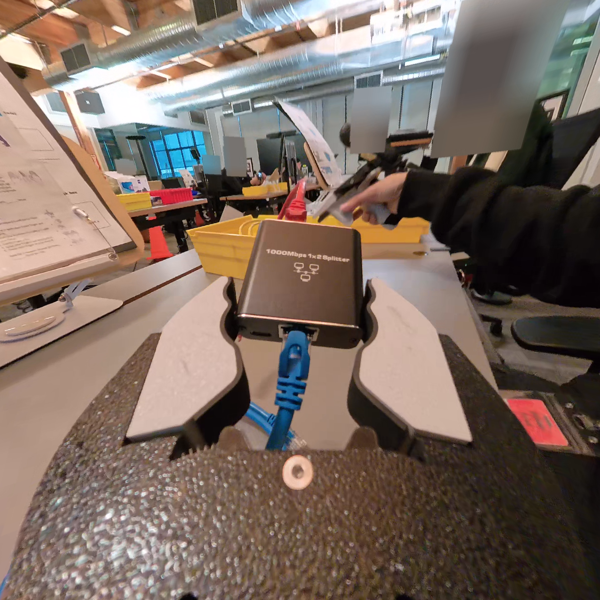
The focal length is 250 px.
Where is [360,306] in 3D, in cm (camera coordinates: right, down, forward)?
(2.6, 0.3, 10.9)

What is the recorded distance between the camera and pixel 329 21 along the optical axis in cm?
419.4

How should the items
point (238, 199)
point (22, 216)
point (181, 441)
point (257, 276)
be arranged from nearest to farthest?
point (181, 441) < point (257, 276) < point (22, 216) < point (238, 199)

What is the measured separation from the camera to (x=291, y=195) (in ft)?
0.61

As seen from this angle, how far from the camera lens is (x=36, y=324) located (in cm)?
41.0

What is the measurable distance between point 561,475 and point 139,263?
3974 millimetres

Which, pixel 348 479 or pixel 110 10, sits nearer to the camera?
pixel 348 479

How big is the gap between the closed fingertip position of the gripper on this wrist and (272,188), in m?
3.82

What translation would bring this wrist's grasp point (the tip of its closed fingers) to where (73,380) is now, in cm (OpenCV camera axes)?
(-26.9, 10.6, 15.6)

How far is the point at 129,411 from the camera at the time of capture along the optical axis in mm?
63

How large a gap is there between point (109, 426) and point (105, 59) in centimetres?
594.7

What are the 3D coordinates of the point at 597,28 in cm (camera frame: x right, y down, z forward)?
(356.7, -325.6, 302.0)

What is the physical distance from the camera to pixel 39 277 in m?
0.32

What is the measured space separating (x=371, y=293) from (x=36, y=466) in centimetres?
30.2

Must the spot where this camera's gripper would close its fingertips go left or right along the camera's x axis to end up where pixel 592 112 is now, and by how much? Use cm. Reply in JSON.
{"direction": "right", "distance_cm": 95.0}

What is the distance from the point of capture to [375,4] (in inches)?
135.87

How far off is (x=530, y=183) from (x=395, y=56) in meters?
5.71

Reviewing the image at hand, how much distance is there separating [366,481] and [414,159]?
15.632ft

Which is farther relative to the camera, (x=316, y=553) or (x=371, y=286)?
(x=371, y=286)

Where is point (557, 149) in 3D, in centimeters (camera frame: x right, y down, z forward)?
(93.8, -54.8, 91.8)

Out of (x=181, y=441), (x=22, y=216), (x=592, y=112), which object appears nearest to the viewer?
(x=181, y=441)

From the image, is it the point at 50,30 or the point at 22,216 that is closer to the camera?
the point at 22,216

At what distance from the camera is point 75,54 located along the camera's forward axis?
12.601 ft

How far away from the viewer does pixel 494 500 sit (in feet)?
0.16

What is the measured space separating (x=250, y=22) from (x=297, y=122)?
122.32 inches

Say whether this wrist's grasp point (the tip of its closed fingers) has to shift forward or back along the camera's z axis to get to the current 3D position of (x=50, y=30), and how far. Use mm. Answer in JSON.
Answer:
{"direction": "forward", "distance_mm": 3839}

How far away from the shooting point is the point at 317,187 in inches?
135.44
